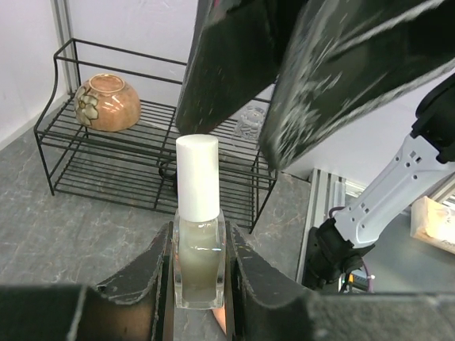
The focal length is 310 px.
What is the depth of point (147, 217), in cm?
65.0
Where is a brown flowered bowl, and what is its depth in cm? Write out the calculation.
Pixel: (106, 101)
Edges: (74, 103), (139, 103)
Span in the image = 139 - 74 = 65 px
Real span ≈ 11.9 cm
Depth = focal length · real span / span in the image = 310 · 11.9 / 65 = 56.8 cm
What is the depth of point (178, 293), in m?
0.12
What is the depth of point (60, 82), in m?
0.87
